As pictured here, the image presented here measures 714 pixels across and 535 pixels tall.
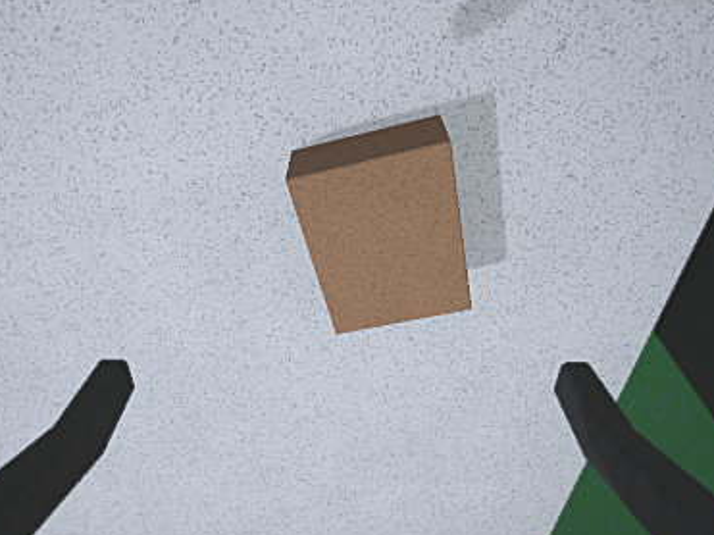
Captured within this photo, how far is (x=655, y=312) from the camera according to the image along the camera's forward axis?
0.299m

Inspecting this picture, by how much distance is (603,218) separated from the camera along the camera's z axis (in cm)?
26.9

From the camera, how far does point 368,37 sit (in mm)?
227

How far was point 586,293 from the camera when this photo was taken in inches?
11.50

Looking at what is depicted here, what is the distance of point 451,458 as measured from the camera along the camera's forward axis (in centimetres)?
36.3

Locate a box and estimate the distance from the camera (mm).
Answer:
(383, 224), 232 mm

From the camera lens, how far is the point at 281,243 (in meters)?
0.274

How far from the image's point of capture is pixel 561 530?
5.269 ft

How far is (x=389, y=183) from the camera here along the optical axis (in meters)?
0.223
